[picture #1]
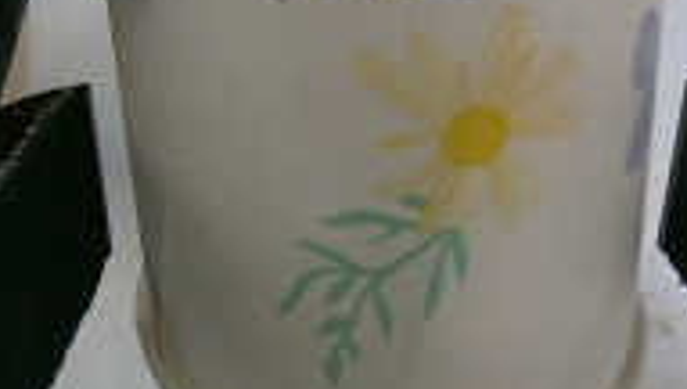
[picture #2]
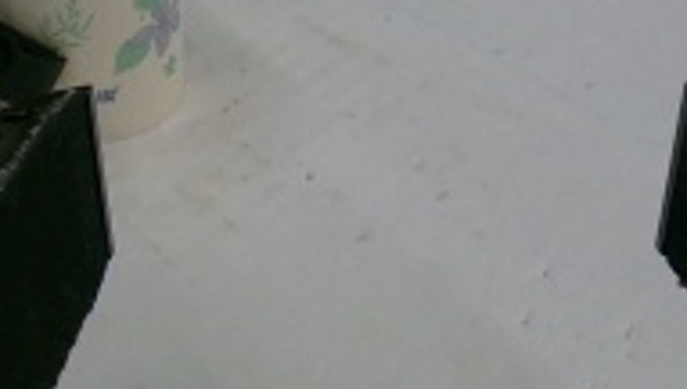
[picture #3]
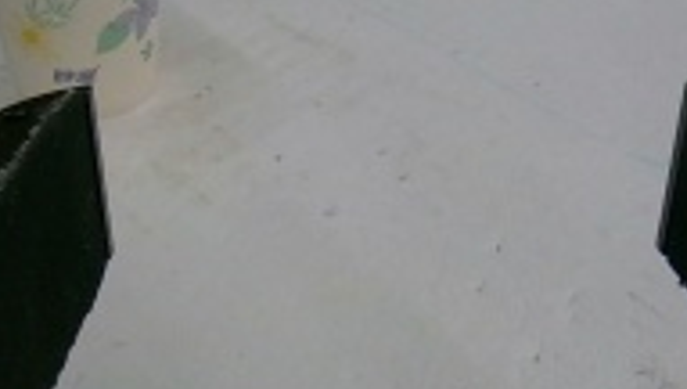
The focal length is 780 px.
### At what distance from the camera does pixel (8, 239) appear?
0.079 m

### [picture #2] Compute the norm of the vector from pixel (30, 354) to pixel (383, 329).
0.144 m

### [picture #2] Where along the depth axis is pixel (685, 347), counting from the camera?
0.221 m

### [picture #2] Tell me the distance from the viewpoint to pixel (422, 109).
0.290 m

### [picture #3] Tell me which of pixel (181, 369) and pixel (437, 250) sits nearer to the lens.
pixel (181, 369)

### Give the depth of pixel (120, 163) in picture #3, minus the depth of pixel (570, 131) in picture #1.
0.185 m

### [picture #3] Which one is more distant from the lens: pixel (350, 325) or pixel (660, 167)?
pixel (660, 167)

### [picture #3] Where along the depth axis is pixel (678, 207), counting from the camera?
0.112 m

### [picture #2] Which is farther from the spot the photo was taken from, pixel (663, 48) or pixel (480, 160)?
pixel (663, 48)

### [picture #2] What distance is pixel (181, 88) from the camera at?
0.284 m

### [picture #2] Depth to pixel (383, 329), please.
0.221 m

